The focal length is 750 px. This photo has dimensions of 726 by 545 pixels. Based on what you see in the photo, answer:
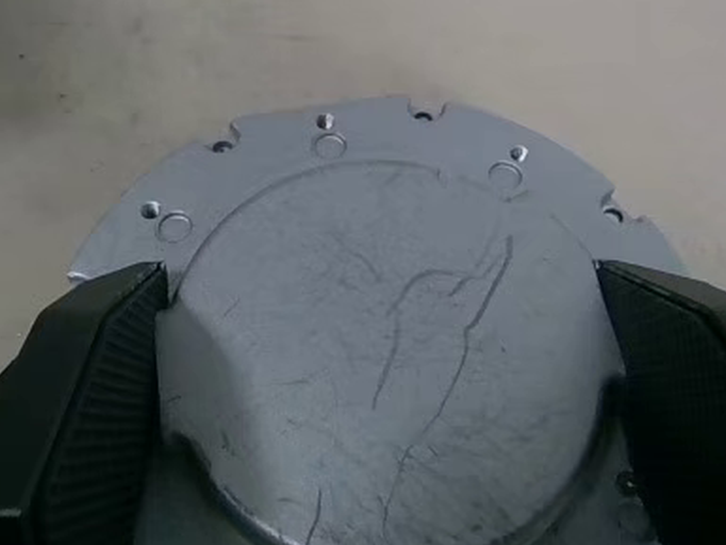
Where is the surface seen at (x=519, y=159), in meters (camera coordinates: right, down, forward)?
(0.023, -0.017, 0.112)

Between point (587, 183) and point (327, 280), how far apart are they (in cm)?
4.2

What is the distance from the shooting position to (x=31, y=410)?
63 millimetres

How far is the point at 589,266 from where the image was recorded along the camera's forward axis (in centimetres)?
9.9

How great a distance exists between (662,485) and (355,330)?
0.037 meters

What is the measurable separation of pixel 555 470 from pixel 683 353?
1.9 cm

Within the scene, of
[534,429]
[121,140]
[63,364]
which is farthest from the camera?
[121,140]

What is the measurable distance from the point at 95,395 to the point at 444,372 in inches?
1.59

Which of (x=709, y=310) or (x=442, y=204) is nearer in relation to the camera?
(x=709, y=310)

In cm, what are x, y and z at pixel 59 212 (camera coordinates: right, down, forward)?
(-5.5, -1.1, 13.1)

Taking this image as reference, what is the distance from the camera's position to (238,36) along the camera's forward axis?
15.2cm

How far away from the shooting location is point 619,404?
94mm

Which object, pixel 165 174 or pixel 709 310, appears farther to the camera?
pixel 165 174

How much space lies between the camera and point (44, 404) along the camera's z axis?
64 millimetres

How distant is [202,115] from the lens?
0.470 feet

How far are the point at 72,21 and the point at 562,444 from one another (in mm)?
125

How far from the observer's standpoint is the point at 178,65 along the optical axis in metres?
0.147

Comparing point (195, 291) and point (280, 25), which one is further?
point (280, 25)

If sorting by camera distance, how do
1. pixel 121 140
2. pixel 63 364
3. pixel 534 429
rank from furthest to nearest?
pixel 121 140
pixel 534 429
pixel 63 364

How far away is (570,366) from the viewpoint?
0.092 m

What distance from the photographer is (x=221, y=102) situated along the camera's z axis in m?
0.145

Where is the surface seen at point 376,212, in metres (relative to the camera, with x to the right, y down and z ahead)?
(0.002, -0.008, 0.100)

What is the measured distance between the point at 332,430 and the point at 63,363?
32 mm
